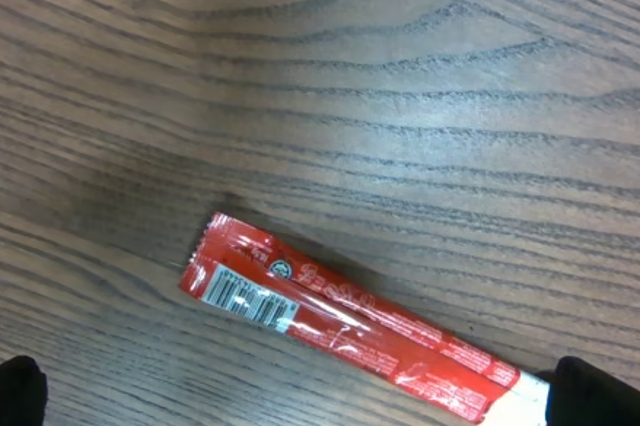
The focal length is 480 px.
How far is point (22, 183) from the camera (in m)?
0.17
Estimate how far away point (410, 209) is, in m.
0.17
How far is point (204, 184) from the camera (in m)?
0.17
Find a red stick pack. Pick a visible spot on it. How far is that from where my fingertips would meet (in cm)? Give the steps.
Where the fingertips would meet: at (284, 384), depth ≈ 9.5 cm
Red stick pack: at (236, 279), depth ≈ 16.9 cm
Forward = object depth - fingertip depth = 16.9 - 9.5 = 7.4 cm
Right of the fingertips ≈ -1.8 cm
Down from the fingertips ≈ -1.2 cm
Total distance = sqrt(forward^2 + right^2 + down^2) = sqrt(7.4^2 + (-1.8)^2 + (-1.2)^2) = 7.7 cm
